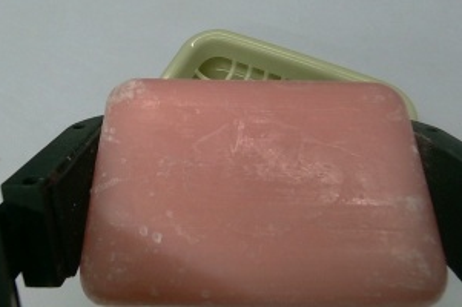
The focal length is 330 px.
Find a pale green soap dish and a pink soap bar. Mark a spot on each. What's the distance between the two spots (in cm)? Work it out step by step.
Pale green soap dish: at (221, 54), depth: about 18.7 cm
Pink soap bar: at (261, 206), depth: about 6.7 cm
Difference across the image: about 5.5 cm
Depth difference = 18.7 - 6.7 = 12.0 cm
Straight-line distance = sqrt(difference across the image^2 + depth difference^2) = sqrt(5.5^2 + 12.0^2) = 13.2 cm
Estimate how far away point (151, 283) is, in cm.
6.2
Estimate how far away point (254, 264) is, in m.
0.062
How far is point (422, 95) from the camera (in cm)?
18.6
